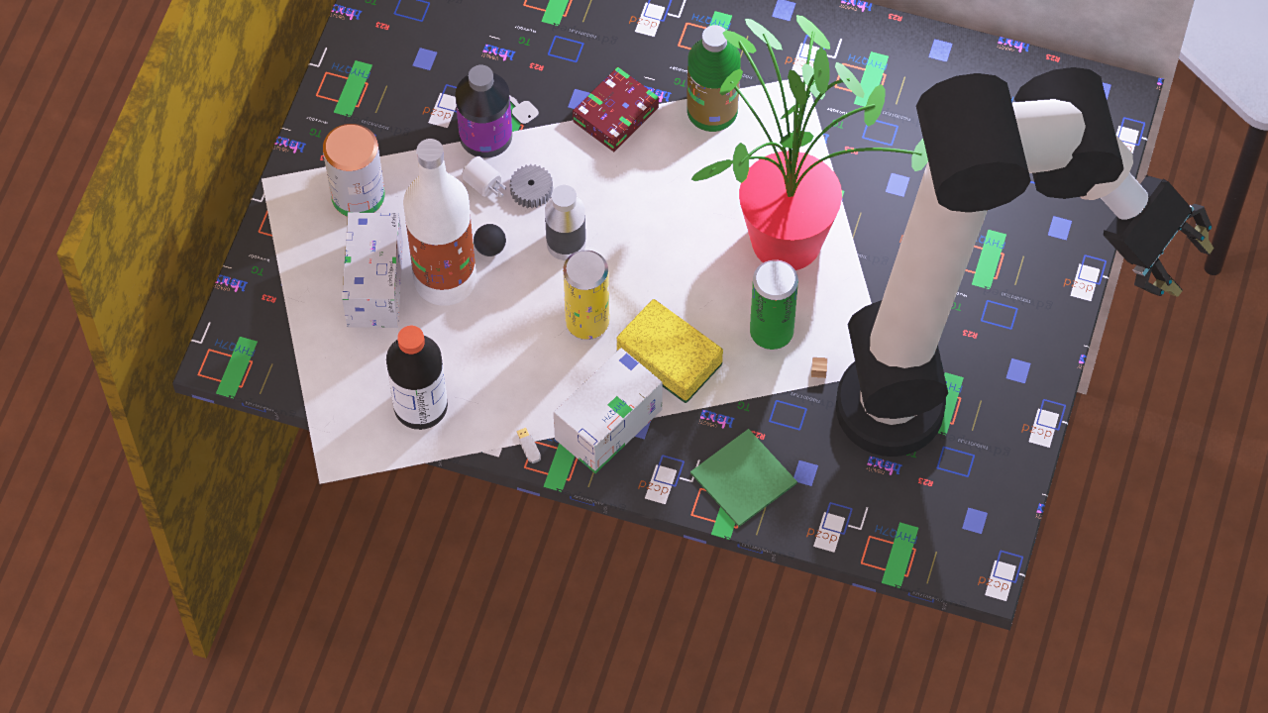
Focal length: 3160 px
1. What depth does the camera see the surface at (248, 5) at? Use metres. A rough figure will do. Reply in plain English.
About 3.9 meters from the camera.
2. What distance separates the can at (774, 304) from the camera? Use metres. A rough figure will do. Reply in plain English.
The can at (774, 304) sits about 3.7 meters away.
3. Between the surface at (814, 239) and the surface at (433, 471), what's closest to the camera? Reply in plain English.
The surface at (814, 239).
